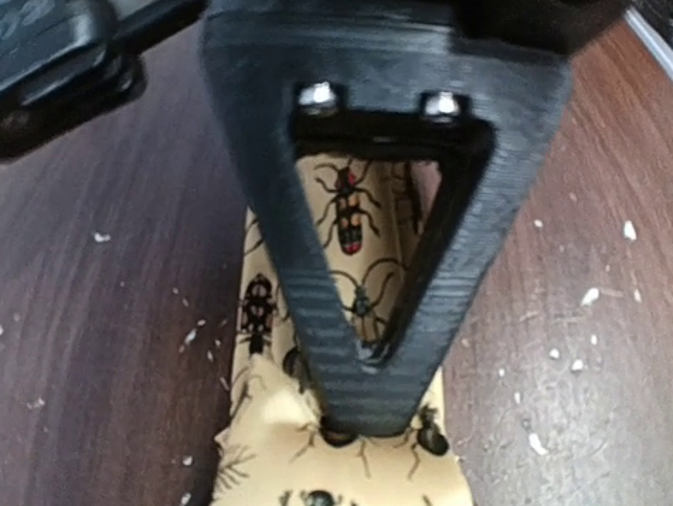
the surface at (128, 245)–the surface at (47, 301) distance:
0.034m
the surface at (189, 325) z distance from camera:
0.131m
depth order the surface at (21, 499) vs the surface at (128, 245) - farther:
the surface at (128, 245)
the surface at (47, 301)/the surface at (17, 68) closer to camera:
the surface at (17, 68)
the surface at (411, 74) z-depth:
0.073m
the surface at (225, 60) distance to camera:
0.071m
the surface at (411, 74) ↔ the surface at (225, 60) distance:
0.030m
